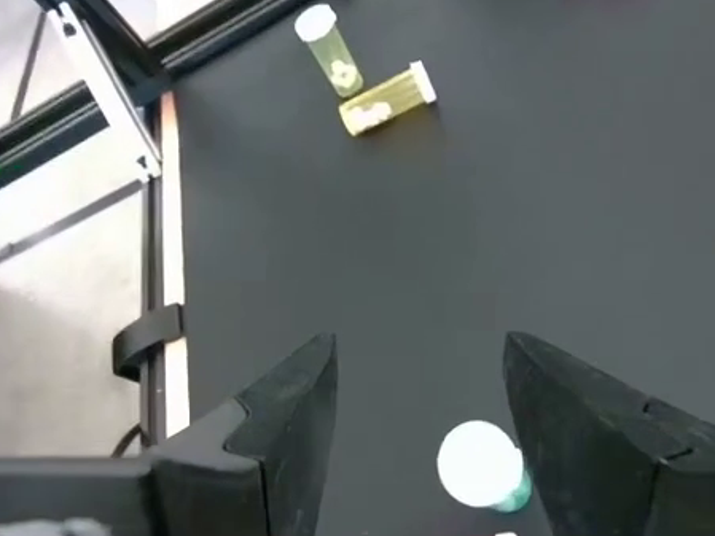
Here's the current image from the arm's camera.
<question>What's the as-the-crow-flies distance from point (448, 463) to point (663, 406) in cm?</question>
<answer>around 11.8 centimeters</answer>
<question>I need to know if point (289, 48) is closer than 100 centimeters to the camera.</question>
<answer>yes</answer>
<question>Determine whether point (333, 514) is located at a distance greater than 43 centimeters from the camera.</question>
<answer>no</answer>
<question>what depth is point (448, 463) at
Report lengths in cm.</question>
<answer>around 17.7 centimeters</answer>
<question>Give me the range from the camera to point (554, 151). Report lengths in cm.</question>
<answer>around 28.9 centimeters</answer>
